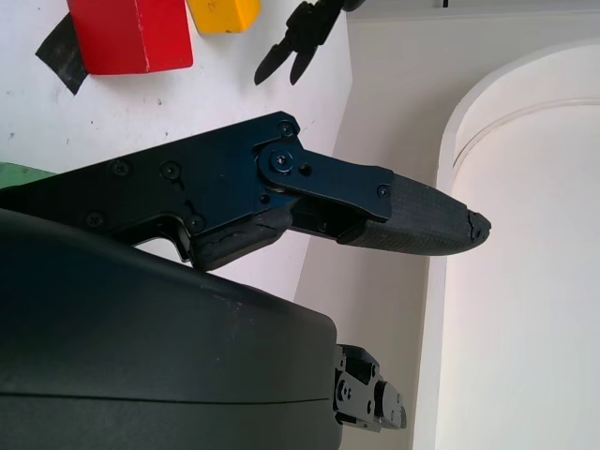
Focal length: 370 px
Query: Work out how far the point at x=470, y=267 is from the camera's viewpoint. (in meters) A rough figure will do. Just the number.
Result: 0.63
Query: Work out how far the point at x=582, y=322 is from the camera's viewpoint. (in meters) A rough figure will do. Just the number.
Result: 0.55
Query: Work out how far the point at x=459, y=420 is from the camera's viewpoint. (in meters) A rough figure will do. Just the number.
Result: 0.53
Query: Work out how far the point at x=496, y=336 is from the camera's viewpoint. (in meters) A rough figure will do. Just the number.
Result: 0.57
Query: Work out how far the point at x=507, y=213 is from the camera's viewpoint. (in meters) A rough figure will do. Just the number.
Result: 0.66
